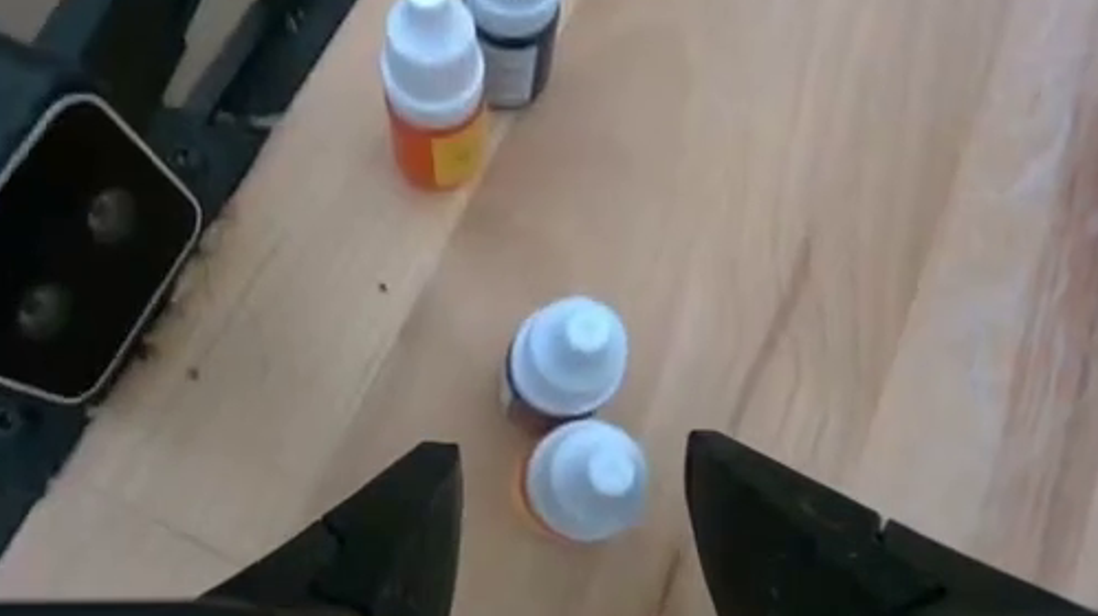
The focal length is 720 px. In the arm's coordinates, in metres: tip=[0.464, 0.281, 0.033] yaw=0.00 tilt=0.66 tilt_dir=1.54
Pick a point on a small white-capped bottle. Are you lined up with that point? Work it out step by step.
Small white-capped bottle: pixel (588, 476)
Where the gripper would land if lowered vertically: (577, 453)
Error right in the image ≈ 0.000 m
Error up in the image ≈ -0.004 m
Image right, in the arm's axes = (cos(yaw), sin(yaw)) = (cos(0.00), sin(0.00)) = (1.000, 0.000)
Image up, in the arm's axes = (-sin(yaw), cos(yaw)) = (0.000, 1.000)
Move = error right × image right + error up × image up = 0.000 × (1.000, 0.000) + (-0.004) × (0.000, 1.000) = (0.000, -0.004) m
Goal = tip + move = (0.464, 0.281) + (0.000, -0.004) = (0.464, 0.277) m
Length of the move = √(0.000² + (-0.004)²) = 0.004 m
Lined up (within 0.02 m)? 0.004 < 0.02, so yes
